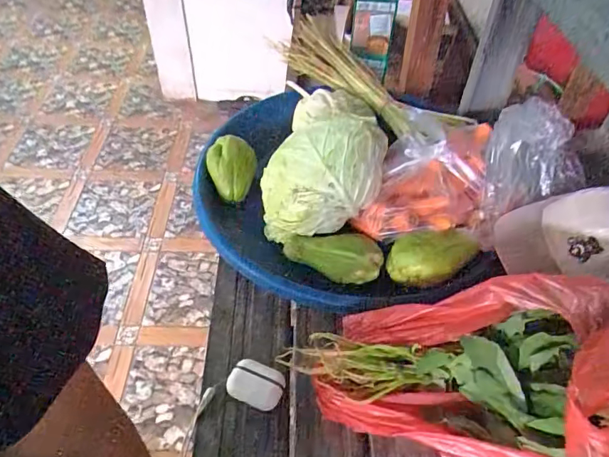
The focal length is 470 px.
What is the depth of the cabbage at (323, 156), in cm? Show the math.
Edges: (323, 89), (323, 234)
True size ≈ 20.2 cm
Size in the image = 234 − 89 = 145 px
Depth = focal length × true size ÷ size in the image = 470 × 20.2 ÷ 145 = 65.5 cm
